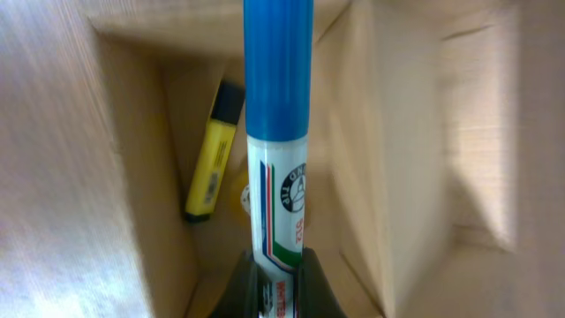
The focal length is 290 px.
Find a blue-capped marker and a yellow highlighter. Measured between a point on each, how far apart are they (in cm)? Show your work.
Blue-capped marker: pixel (277, 18), depth ~ 6.2 cm
Yellow highlighter: pixel (222, 120), depth ~ 22.4 cm
Gap across the image ~ 4.4 cm
Depth gap = 22.4 - 6.2 = 16.2 cm
Straight-line distance = sqrt(gap across the image**2 + depth gap**2) = sqrt(4.4**2 + 16.2**2) = 16.8 cm
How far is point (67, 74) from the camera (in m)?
0.23
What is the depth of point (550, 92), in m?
0.26
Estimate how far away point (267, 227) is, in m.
0.08
